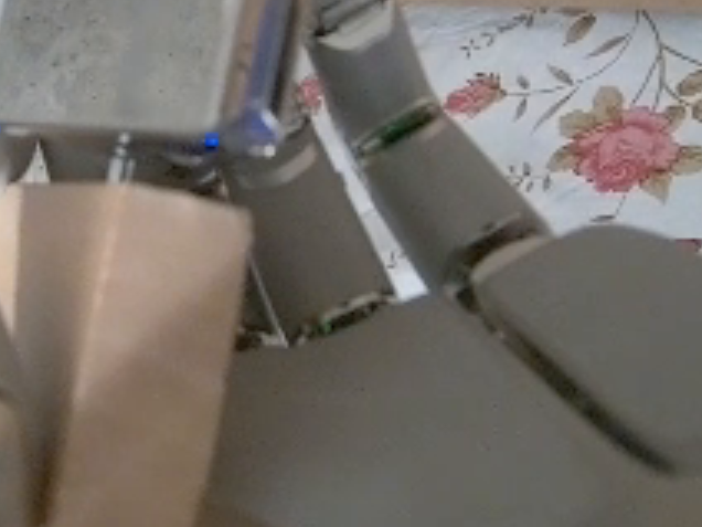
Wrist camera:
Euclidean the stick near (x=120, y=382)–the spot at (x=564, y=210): 495mm.
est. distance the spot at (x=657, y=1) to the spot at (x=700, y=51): 38mm.
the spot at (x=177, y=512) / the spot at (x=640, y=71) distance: 539mm.
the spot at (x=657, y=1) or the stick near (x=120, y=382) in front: The stick near (x=120, y=382).
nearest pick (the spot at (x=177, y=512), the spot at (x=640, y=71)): The spot at (x=177, y=512).
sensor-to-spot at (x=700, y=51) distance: 525mm.
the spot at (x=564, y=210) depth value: 528mm.
